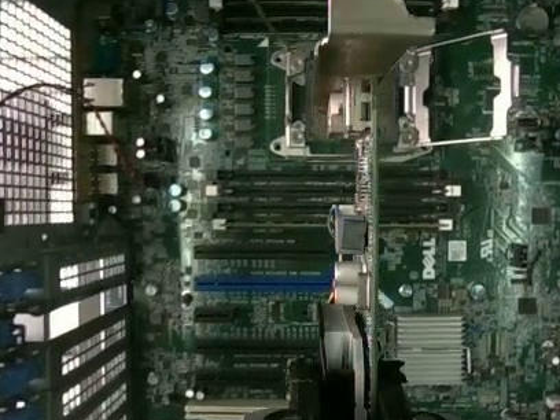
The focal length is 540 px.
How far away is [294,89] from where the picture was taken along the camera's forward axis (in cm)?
34.7

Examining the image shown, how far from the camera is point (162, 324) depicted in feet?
1.176

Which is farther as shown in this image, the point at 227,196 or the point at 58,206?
the point at 227,196

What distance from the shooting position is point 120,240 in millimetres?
346

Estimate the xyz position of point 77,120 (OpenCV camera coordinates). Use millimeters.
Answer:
(-119, -53, 327)

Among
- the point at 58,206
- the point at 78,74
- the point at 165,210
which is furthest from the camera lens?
the point at 165,210

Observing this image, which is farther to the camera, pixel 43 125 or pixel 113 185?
pixel 113 185

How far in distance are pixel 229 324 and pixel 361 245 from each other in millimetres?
220

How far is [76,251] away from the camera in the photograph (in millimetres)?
283

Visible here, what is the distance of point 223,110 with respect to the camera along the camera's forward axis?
35.3 cm

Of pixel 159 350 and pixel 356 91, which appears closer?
pixel 356 91

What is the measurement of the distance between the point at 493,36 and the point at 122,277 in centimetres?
26.3

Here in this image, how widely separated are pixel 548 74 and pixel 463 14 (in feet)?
0.220

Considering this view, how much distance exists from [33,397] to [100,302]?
0.233ft

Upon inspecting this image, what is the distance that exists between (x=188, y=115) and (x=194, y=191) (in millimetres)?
49

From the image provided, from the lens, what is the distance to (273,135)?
35.1 cm

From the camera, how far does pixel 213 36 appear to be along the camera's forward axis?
348 mm

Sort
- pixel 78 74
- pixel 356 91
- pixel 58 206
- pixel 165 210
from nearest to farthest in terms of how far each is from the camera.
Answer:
pixel 356 91 < pixel 58 206 < pixel 78 74 < pixel 165 210

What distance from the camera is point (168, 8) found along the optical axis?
352 mm

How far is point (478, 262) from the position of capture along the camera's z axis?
1.115 ft

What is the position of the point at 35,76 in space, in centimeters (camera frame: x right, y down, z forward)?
(-12.3, -6.8, 28.2)

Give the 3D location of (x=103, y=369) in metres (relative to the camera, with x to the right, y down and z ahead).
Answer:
(-0.101, 0.092, 0.316)

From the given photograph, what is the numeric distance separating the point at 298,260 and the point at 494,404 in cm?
15.9
